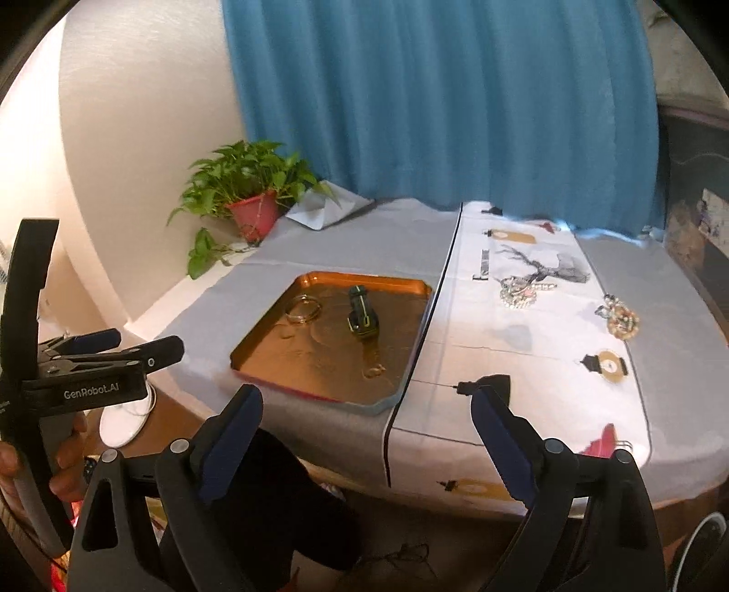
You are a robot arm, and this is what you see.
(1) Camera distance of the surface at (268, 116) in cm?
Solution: About 72.2 cm
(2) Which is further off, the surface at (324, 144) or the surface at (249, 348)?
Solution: The surface at (324, 144)
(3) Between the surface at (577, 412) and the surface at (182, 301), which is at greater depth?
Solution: The surface at (182, 301)
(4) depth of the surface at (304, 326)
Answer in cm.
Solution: About 42.7 cm
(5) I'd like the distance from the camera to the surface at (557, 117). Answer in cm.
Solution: About 43.3 cm
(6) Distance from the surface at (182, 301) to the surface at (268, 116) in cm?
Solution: About 63.9 cm
